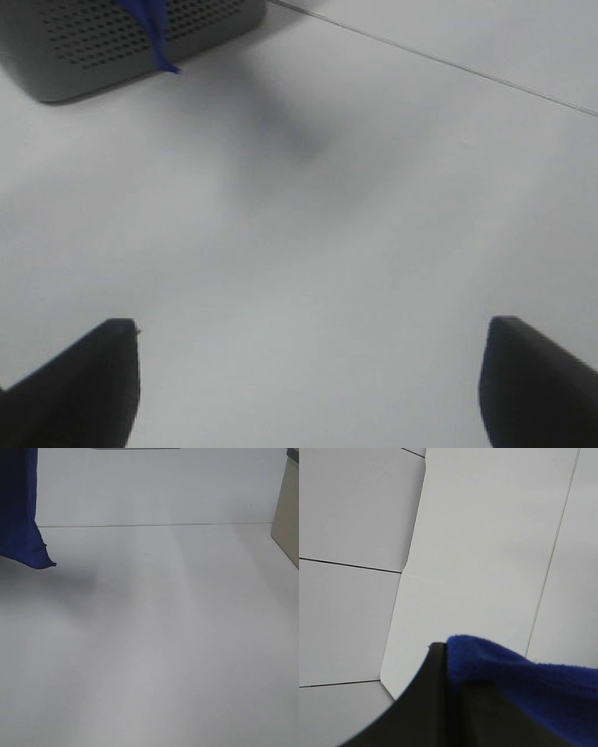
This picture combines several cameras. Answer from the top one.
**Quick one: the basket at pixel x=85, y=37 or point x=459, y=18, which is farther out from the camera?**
point x=459, y=18

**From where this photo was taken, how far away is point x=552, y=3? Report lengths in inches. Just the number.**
25

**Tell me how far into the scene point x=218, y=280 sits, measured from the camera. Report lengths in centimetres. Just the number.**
44

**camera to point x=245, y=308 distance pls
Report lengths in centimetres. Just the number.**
42

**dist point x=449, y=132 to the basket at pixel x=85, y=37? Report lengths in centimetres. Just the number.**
29

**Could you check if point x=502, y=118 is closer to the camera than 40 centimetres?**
nope

